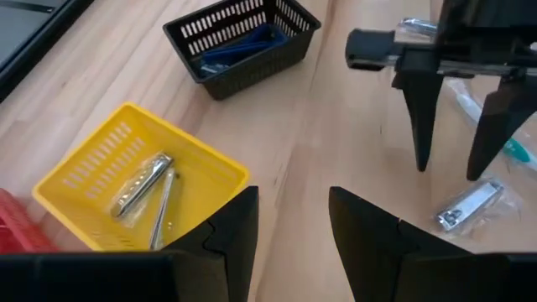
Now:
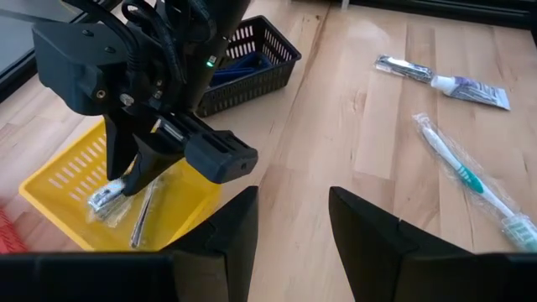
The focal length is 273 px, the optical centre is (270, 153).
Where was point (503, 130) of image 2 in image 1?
out of view
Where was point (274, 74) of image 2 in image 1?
[291, 47]
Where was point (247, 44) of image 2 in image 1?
[257, 15]
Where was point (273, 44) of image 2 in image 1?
[287, 12]
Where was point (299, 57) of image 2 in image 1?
[319, 26]
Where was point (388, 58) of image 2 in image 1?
[412, 19]
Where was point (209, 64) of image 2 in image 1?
moved
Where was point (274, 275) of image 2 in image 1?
[311, 264]
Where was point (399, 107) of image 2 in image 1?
hidden
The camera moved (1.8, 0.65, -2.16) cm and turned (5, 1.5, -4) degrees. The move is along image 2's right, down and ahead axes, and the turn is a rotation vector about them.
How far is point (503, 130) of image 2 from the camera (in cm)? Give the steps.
Match in image 1: out of view, so can't triangulate
Estimated depth ≈ 33.3 cm
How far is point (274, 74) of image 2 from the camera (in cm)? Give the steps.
Match in image 1: (291, 47)
Lens distortion: small
With the camera's turn undone = (291, 47) rotated by (-5, -1.5, 4) degrees = (290, 75)
Parallax in x = 290 - 274 = 16 px
Pixels from centre = 290 - 270 = 20 px
Depth = (focal length · move right - pixels from centre · move ahead) / parallax = (273 · 1.8 - 20 · (-2.16)) / 16 = (491.4 - (-43.2)) / 16 = 534.6 / 16 = 33.4 cm
